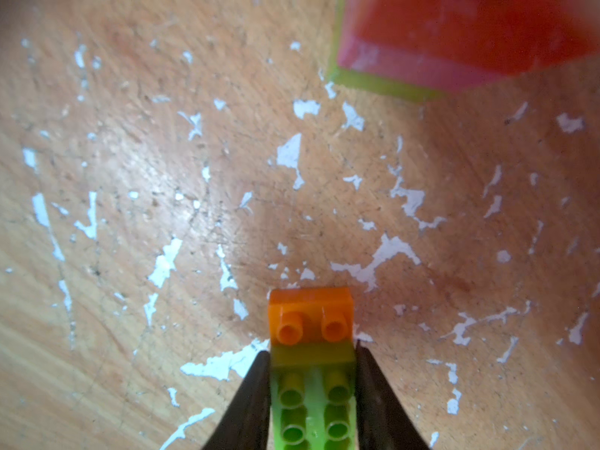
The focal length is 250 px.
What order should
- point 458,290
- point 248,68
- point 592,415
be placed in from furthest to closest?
point 592,415 > point 458,290 > point 248,68

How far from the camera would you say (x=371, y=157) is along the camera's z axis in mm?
83

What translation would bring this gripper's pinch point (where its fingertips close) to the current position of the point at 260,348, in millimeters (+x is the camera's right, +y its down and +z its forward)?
(-22, -1, 11)

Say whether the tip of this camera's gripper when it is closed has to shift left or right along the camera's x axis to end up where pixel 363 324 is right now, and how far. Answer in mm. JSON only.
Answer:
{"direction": "right", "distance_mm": 20}

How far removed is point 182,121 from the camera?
80mm

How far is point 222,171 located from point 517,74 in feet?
0.326

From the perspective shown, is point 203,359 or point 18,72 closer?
point 18,72

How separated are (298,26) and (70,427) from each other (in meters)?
0.176

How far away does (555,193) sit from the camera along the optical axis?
8.7 cm

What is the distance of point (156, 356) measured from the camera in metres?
0.107

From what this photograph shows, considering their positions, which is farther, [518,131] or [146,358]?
[146,358]

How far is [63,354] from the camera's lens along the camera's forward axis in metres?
0.106

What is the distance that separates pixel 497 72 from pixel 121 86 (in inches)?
4.56

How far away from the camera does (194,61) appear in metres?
0.075

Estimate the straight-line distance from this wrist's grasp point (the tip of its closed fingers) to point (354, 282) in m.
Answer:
0.032

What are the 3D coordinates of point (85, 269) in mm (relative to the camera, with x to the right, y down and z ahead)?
(-77, 15, 95)

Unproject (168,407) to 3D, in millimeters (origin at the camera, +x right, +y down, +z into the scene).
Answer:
(-58, 75, 116)

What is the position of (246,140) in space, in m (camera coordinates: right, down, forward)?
(-0.017, -0.025, 0.082)

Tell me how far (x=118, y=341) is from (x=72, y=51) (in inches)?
3.73

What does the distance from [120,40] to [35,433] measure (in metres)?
0.157

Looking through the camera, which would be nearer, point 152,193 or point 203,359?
point 152,193

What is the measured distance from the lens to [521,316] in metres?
0.103

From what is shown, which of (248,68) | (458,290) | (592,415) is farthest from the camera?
(592,415)

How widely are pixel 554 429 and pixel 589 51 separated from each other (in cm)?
16.3

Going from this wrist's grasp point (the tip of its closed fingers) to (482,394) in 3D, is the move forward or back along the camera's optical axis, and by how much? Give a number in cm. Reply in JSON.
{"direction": "forward", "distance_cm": 2.1}

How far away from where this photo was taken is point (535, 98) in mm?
77

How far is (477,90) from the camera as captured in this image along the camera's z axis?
0.077m
